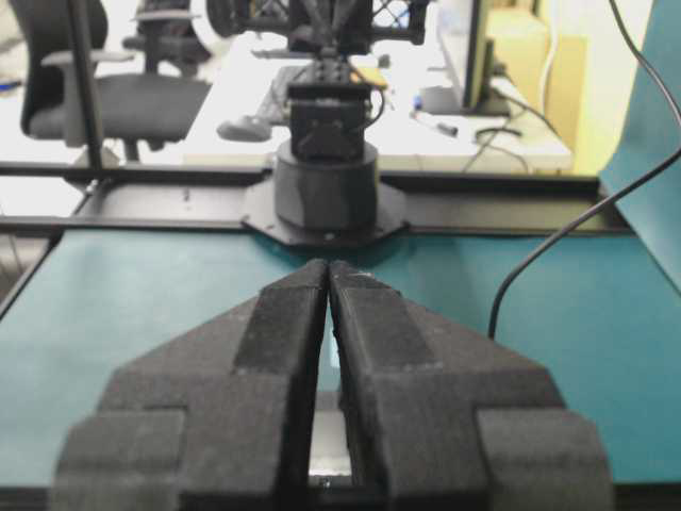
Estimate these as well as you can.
Which of these two is further from the camera: the spot at (x=446, y=136), the spot at (x=614, y=270)?
spot at (x=446, y=136)
